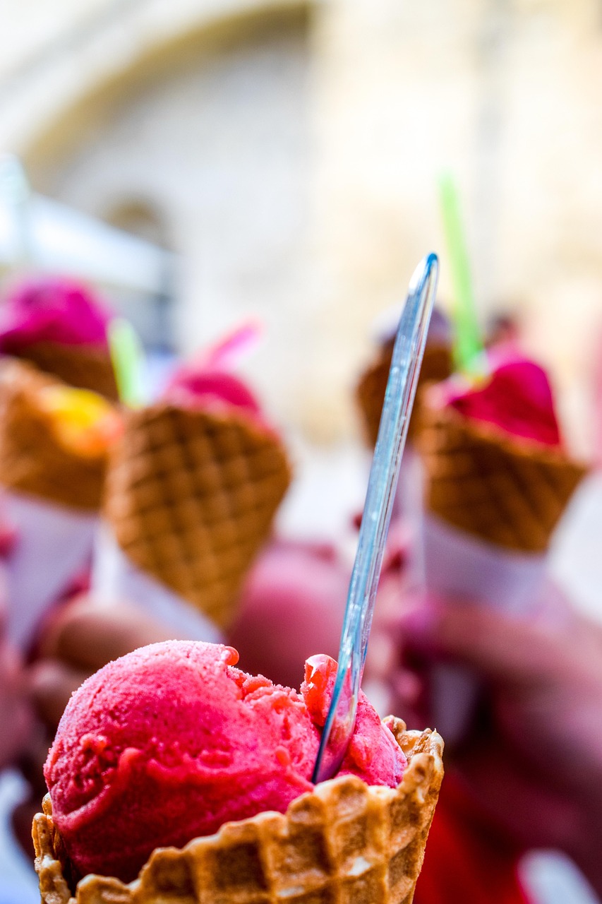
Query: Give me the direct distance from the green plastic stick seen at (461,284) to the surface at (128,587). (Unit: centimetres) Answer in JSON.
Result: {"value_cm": 14.0}
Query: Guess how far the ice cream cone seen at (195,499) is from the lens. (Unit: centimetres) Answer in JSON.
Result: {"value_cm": 37.3}
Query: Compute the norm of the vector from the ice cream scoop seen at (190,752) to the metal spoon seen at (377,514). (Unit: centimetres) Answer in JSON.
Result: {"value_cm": 5.5}
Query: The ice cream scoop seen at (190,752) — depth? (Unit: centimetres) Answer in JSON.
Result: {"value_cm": 21.7}
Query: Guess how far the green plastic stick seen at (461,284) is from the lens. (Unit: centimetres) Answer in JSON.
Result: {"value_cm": 37.2}
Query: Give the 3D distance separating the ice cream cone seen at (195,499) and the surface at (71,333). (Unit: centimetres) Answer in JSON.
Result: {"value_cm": 9.4}
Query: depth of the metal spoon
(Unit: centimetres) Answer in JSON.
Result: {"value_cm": 21.3}
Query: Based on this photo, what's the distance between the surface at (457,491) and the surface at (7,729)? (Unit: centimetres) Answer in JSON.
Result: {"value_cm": 15.5}
